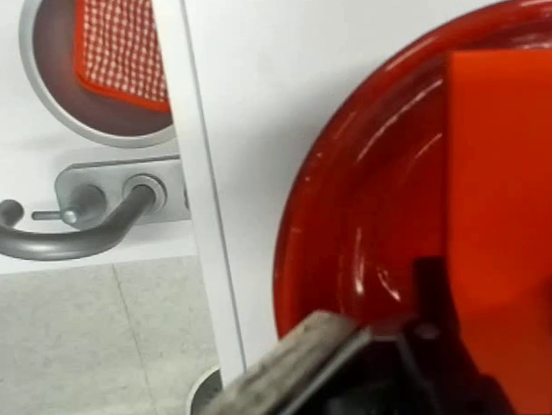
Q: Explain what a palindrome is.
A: A palindrome is a word or phrase that reads the same forwards and backwards, such as "level".
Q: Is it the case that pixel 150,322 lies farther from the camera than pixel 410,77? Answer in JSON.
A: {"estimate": true}
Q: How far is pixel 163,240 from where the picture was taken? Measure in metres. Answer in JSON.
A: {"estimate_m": 0.642}
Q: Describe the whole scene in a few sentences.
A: A glossy red round dish sits on a white surface, with a flat orange-red rectangular object over its right side. To the left are a metal faucet and a round basin holding a checked cloth-like item, with a pale floor below. Part of a blurry gripper shows at the bottom edge.
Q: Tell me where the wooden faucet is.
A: The faucet is metal, at the left.
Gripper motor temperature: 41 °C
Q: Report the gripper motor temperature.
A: 41 °C
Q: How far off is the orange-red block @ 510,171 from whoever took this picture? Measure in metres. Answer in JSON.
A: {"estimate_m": 0.147}
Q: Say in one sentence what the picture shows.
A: The picture shows a close view of a white work surface with a red dish and an orange-red object, beside a small basin and a metal faucet.
